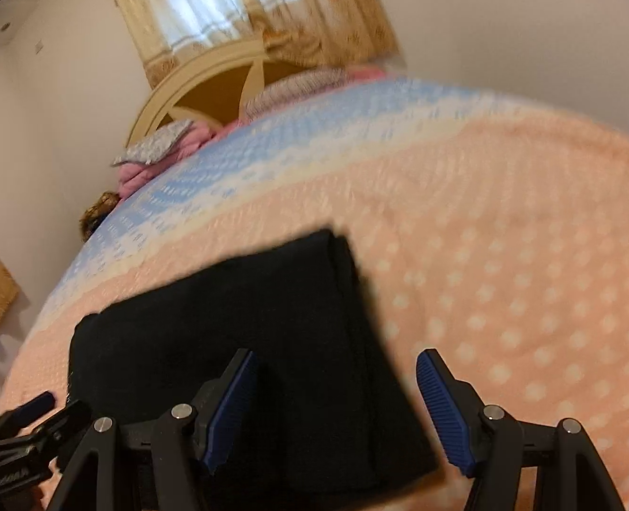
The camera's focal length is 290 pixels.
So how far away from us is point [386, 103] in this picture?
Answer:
0.606 m
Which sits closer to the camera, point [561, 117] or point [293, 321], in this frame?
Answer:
point [293, 321]
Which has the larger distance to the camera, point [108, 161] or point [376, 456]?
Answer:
point [108, 161]
